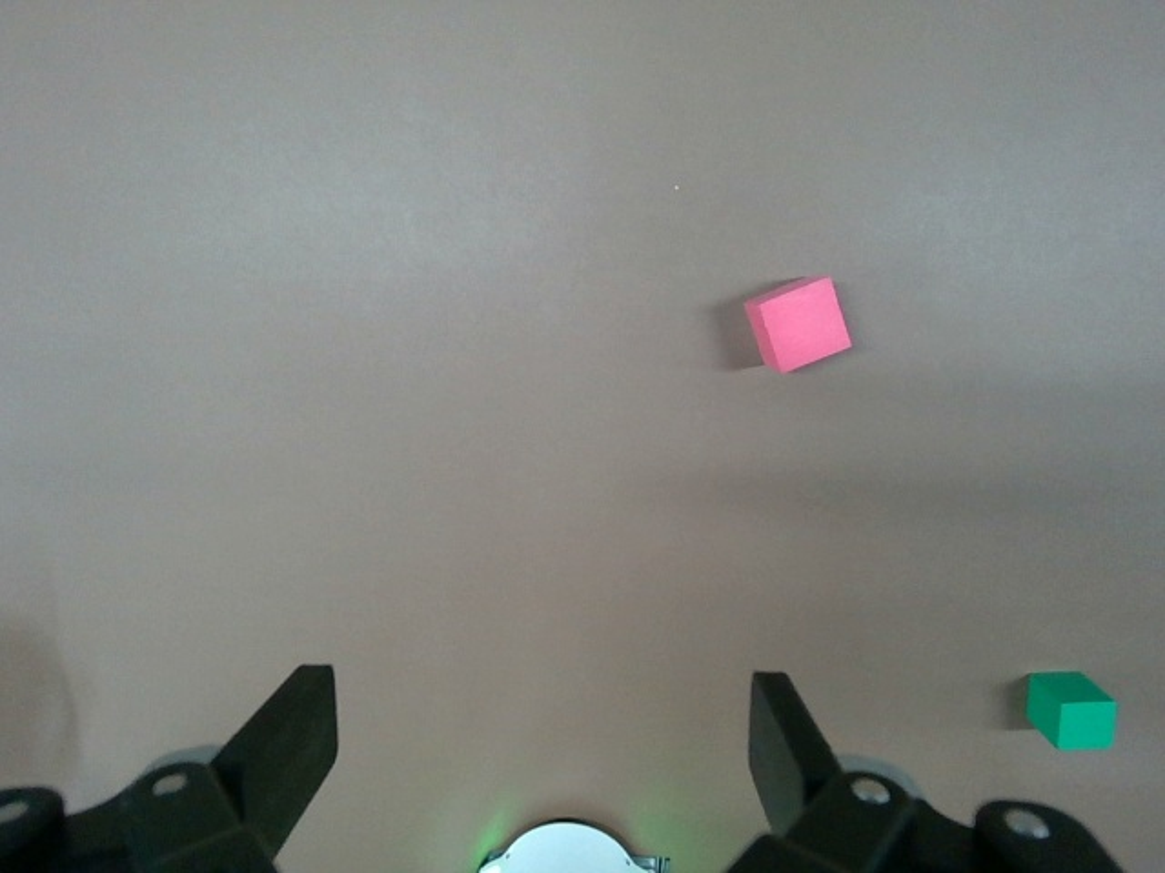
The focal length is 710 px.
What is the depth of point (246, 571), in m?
0.687
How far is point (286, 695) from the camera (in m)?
0.134
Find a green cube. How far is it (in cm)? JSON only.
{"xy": [1069, 710], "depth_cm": 63.7}
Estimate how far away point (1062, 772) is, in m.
0.709
